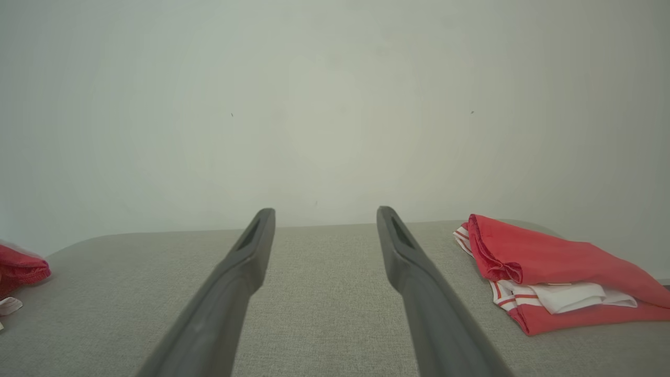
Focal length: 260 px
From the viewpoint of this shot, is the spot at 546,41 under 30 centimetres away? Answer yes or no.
no
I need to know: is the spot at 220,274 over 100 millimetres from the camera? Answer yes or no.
no
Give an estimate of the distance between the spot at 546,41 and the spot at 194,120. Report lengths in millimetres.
822 millimetres
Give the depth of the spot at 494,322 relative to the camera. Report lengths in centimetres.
26.9 centimetres
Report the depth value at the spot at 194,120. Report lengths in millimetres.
651 millimetres
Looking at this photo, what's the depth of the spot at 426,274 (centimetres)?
7.8 centimetres
